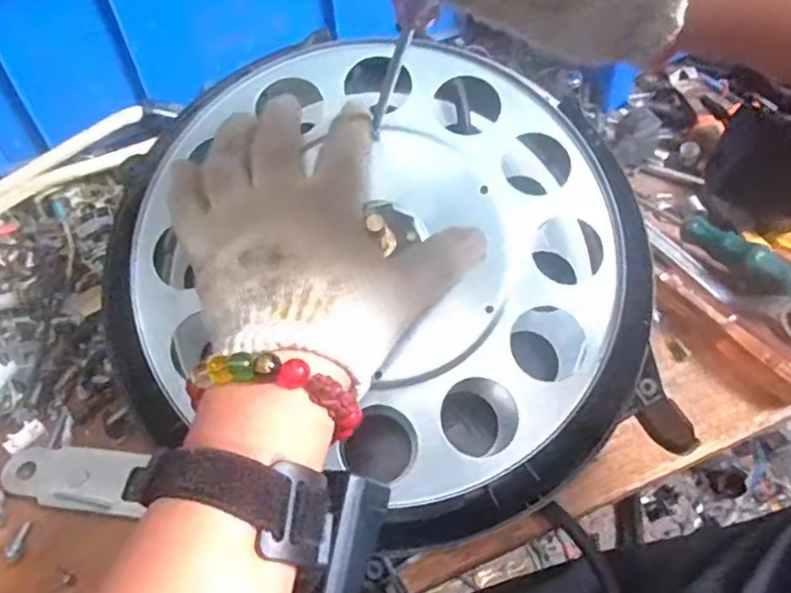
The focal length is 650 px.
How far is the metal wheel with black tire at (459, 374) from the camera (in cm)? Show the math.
Edge pixels: (103, 294), (654, 294)
Physical span ≈ 31.9 cm
Apparent span = 654 − 103 = 551 px
Distance from the camera = focal length × physical span ÷ apparent span = 650 × 31.9 ÷ 551 = 37.6 cm
